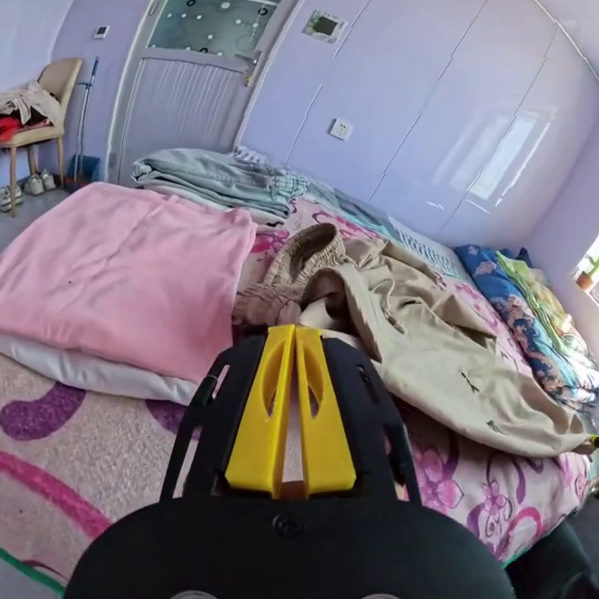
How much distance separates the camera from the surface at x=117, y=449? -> It's roughly 5.3 in from the lens.
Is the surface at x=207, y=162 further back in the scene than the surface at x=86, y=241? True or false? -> True
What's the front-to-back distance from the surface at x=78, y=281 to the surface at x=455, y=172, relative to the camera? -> It's 43.3 in deeper.
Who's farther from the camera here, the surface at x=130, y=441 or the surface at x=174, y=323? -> The surface at x=174, y=323 sits farther back.
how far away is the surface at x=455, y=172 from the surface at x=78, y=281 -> Roughly 69.3 in.
